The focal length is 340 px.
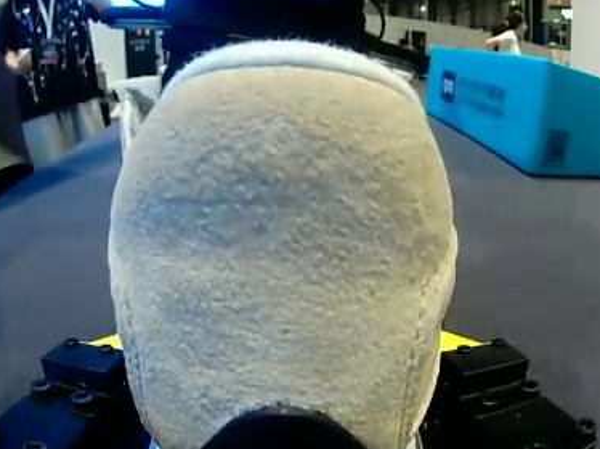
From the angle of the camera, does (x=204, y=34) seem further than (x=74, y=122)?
No

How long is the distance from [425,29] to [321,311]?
22.297ft

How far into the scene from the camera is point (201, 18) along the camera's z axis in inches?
4.20

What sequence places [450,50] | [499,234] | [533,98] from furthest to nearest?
1. [450,50]
2. [533,98]
3. [499,234]

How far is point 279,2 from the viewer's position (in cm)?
10.4

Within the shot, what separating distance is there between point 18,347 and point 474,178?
0.409 meters

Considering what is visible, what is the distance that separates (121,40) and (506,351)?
16.612ft

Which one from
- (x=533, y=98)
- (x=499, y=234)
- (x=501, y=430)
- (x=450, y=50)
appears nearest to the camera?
(x=501, y=430)

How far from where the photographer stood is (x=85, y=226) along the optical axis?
0.772 ft

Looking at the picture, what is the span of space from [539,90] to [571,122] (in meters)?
0.066

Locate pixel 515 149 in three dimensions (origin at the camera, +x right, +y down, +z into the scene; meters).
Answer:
(0.276, -0.090, 0.360)

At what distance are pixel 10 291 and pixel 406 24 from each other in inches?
270.24

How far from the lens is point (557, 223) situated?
23.9cm

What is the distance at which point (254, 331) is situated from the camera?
5.2cm

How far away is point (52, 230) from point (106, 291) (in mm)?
115

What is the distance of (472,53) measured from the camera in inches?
16.82

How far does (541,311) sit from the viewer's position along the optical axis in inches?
6.05

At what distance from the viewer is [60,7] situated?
34.78 inches

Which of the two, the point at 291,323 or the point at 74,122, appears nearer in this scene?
the point at 291,323

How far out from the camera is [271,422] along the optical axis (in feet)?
0.156

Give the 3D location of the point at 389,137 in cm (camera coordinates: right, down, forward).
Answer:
(1.5, -1.4, 5.4)

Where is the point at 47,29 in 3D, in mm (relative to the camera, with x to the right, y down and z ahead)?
(-997, -754, 885)

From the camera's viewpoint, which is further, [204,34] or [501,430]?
[204,34]
